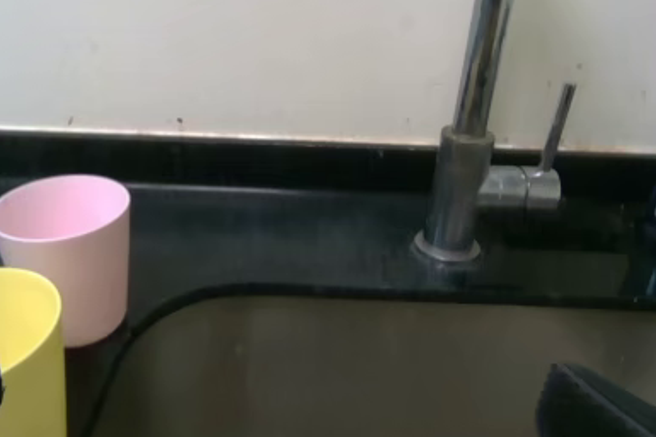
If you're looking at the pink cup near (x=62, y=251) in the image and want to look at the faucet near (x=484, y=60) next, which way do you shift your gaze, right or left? right
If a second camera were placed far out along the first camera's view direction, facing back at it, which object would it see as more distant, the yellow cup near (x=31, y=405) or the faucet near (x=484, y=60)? the yellow cup
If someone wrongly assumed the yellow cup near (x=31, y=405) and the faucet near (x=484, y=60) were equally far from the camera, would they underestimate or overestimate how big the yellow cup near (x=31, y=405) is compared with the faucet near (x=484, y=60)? overestimate
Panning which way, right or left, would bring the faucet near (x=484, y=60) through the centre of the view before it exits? right
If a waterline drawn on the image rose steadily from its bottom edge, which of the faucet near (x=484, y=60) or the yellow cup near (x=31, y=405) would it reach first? the yellow cup
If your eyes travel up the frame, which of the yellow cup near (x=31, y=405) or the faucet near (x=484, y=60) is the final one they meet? the faucet
